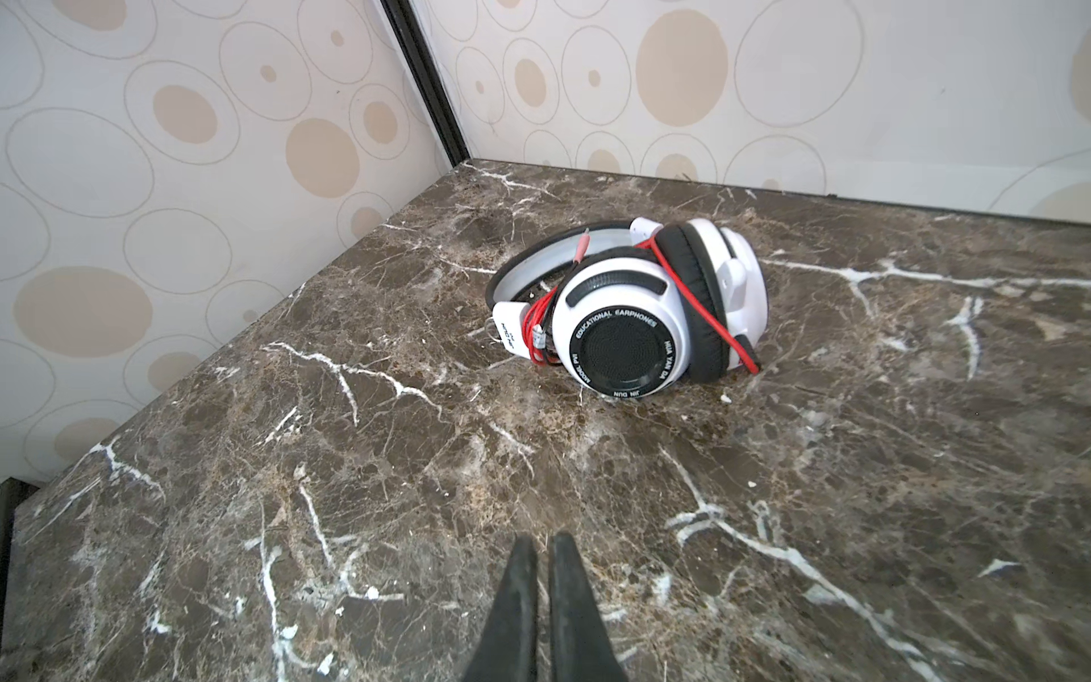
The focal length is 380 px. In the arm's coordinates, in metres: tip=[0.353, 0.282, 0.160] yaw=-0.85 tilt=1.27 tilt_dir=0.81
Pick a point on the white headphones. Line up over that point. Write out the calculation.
White headphones: pixel (653, 311)
Spot straight below the gripper: (620, 653)
Error right in the image ≈ 0.051 m
Error up in the image ≈ 0.137 m
Image right, in the arm's axes = (cos(yaw), sin(yaw)) = (cos(-0.85), sin(-0.85)) = (0.660, -0.751)
Image up, in the arm's axes = (-sin(yaw), cos(yaw)) = (0.751, 0.660)
Move = error right × image right + error up × image up = 0.051 × (0.660, -0.751) + 0.137 × (0.751, 0.660) = (0.137, 0.052) m
Goal = tip + move = (0.353, 0.282) + (0.137, 0.052) = (0.490, 0.334) m
Length of the move = √(0.137² + 0.052²) = 0.147 m
Lined up before moving (within 0.02 m)? 0.147 ≥ 0.02, so no
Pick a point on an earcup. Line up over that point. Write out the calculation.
Earcup: pixel (679, 242)
Spot straight below the gripper: (620, 653)
Error right in the image ≈ 0.075 m
Error up in the image ≈ 0.171 m
Image right, in the arm's axes = (cos(yaw), sin(yaw)) = (cos(-0.85), sin(-0.85)) = (0.660, -0.751)
Image up, in the arm's axes = (-sin(yaw), cos(yaw)) = (0.751, 0.660)
Move = error right × image right + error up × image up = 0.075 × (0.660, -0.751) + 0.171 × (0.751, 0.660) = (0.178, 0.057) m
Goal = tip + move = (0.353, 0.282) + (0.178, 0.057) = (0.531, 0.339) m
Length of the move = √(0.178² + 0.057²) = 0.187 m
Lined up before moving (within 0.02 m)? 0.187 ≥ 0.02, so no
